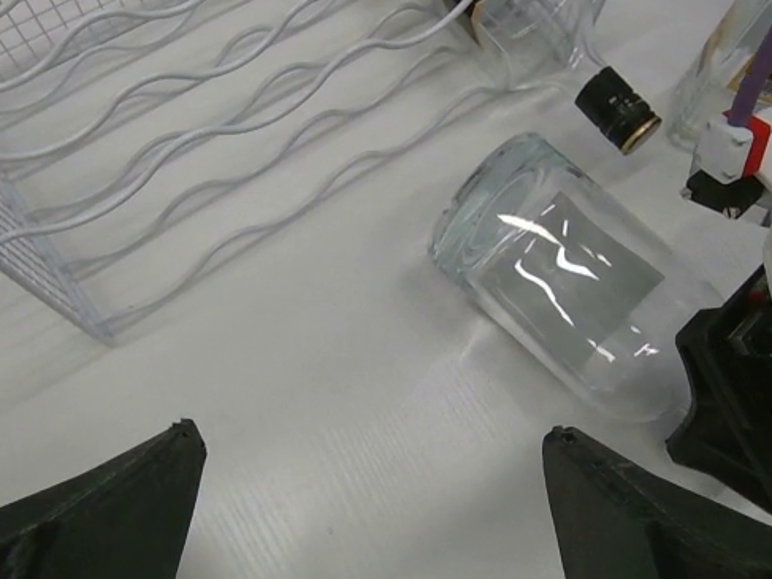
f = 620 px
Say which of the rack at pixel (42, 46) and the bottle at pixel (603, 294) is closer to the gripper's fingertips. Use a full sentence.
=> Of the rack at pixel (42, 46) and the bottle at pixel (603, 294), the one closer to the gripper's fingertips is the bottle.
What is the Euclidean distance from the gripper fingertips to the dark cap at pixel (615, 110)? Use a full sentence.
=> The gap from the gripper tips to the dark cap at pixel (615, 110) is around 30.9 centimeters.
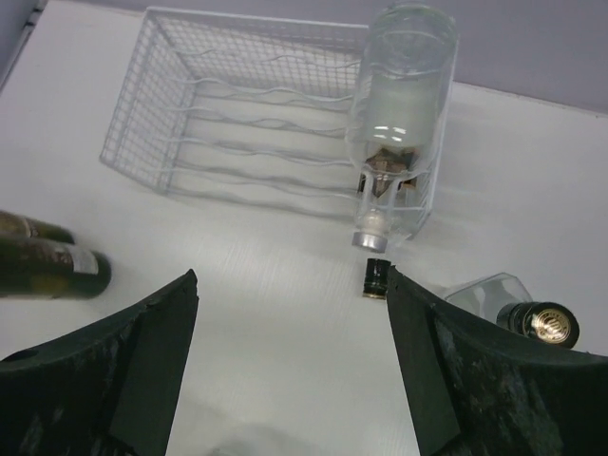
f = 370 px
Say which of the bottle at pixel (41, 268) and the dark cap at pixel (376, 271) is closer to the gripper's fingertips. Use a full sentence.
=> Of the bottle at pixel (41, 268) and the dark cap at pixel (376, 271), the one closer to the gripper's fingertips is the dark cap.
